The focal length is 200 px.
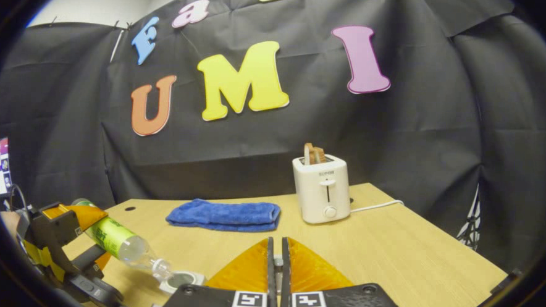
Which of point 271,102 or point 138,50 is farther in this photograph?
point 138,50

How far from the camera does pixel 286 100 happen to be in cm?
66.7

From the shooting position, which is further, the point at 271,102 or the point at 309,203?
the point at 271,102

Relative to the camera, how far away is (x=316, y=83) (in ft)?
2.07

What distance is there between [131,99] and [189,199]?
70.9cm

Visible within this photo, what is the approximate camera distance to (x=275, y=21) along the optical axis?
675mm

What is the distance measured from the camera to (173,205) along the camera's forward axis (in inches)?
27.55

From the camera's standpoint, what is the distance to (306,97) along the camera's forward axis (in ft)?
2.12

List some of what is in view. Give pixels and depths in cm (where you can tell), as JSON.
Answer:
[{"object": "table", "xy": [408, 269], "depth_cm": 20.0}, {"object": "white toaster", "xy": [322, 189], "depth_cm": 43.2}, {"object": "folded blue towel", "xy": [223, 214], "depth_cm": 50.2}, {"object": "bottle", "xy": [120, 239]}]

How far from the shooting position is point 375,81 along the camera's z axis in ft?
1.82

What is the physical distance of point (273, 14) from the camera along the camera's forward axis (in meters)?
0.68

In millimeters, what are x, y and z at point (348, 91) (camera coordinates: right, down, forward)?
(251, -234, 597)

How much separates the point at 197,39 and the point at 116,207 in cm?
98.4

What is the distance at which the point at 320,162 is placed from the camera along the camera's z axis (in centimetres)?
51.6

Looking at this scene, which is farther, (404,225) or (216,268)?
(404,225)

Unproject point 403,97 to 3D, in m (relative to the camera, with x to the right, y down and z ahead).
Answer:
(0.445, -0.216, 0.546)

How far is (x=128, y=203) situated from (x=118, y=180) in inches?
9.36

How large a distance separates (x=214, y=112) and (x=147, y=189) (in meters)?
0.54
